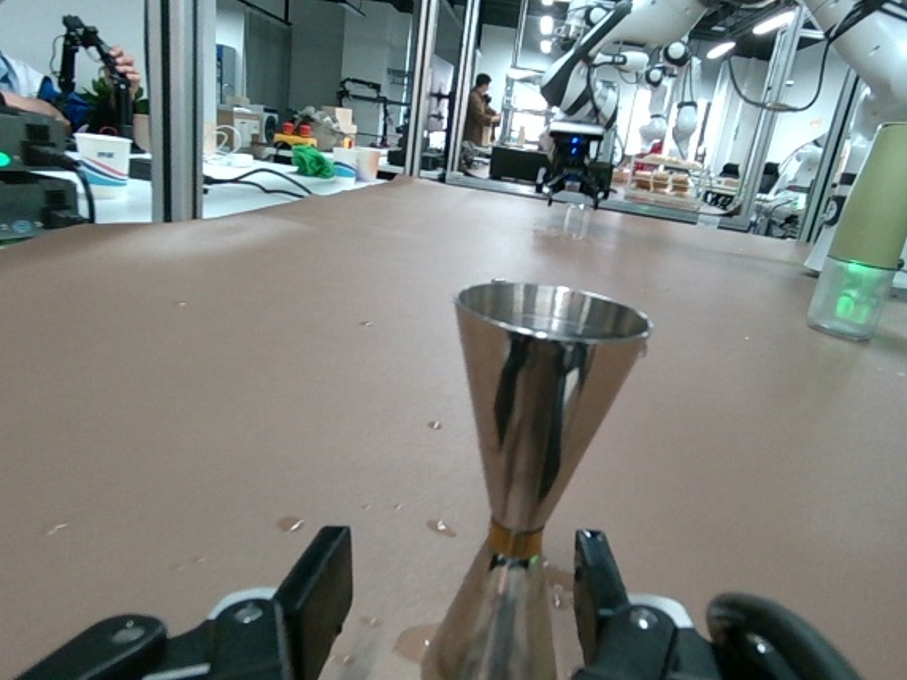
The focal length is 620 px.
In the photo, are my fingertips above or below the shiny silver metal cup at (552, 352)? below
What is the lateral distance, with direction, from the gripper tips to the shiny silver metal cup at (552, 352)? 22 mm right
